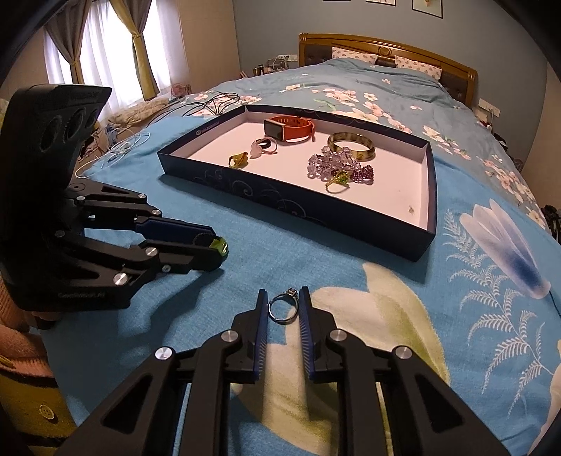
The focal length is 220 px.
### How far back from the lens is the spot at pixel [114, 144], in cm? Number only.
140

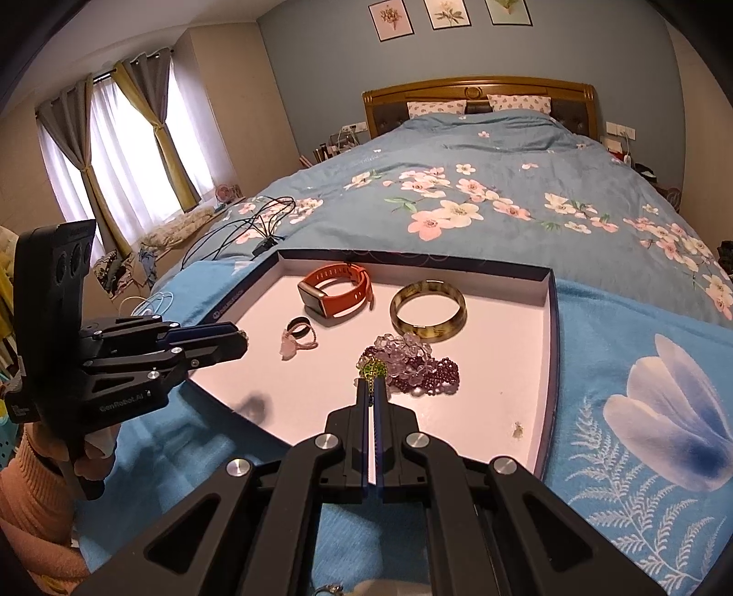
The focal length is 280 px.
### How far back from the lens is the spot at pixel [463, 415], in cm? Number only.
16

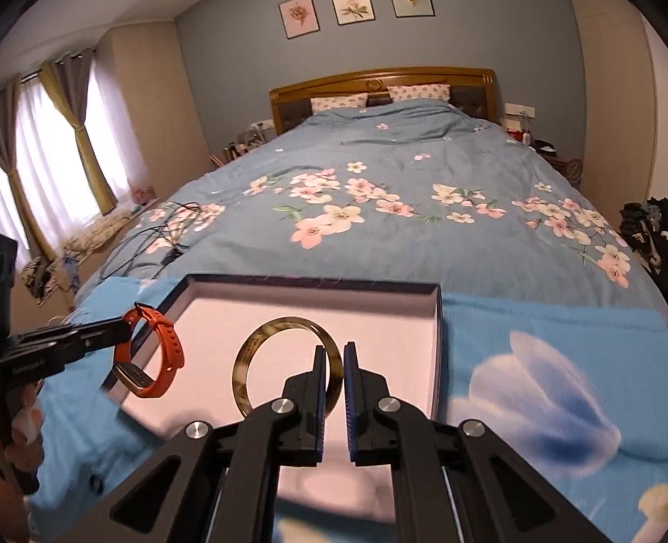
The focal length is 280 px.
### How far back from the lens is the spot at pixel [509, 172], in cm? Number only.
73

